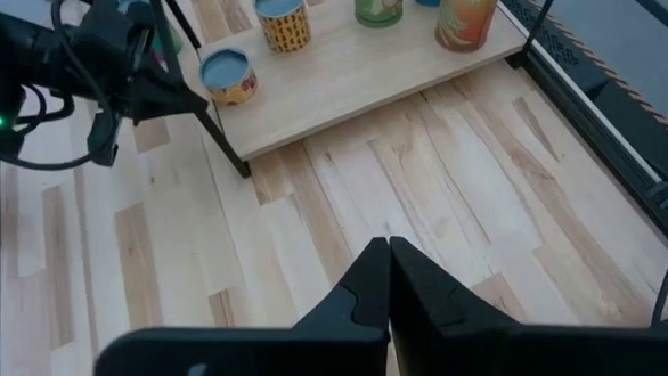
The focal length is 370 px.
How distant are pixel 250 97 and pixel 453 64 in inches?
10.27

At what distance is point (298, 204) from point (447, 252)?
0.184 metres

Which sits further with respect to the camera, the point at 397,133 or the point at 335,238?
the point at 397,133

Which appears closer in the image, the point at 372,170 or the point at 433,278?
the point at 433,278

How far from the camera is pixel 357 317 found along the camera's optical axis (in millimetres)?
62

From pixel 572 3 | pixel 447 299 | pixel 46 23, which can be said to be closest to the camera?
pixel 447 299

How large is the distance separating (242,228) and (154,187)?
5.41 inches

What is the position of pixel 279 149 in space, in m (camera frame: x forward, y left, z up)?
(0.492, 0.070, 0.050)

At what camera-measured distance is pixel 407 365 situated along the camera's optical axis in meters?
0.078

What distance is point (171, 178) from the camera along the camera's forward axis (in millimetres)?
492

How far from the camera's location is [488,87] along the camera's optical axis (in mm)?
498

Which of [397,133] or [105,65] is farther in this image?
[397,133]

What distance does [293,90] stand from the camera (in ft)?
1.556

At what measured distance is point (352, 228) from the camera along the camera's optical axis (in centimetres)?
43.4

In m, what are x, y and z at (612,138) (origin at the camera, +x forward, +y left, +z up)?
(0.434, -0.341, 0.061)

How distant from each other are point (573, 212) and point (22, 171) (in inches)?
28.10

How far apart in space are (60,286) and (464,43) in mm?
567

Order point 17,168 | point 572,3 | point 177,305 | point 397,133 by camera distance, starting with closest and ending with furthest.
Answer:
point 177,305 → point 397,133 → point 17,168 → point 572,3

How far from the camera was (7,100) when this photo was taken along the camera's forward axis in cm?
33.4

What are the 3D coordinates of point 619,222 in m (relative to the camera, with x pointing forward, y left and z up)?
(0.400, -0.323, -0.039)

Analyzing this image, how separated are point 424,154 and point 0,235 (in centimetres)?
54.8

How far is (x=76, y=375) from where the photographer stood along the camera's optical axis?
15.75 inches

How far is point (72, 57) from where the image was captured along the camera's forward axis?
34.2 cm
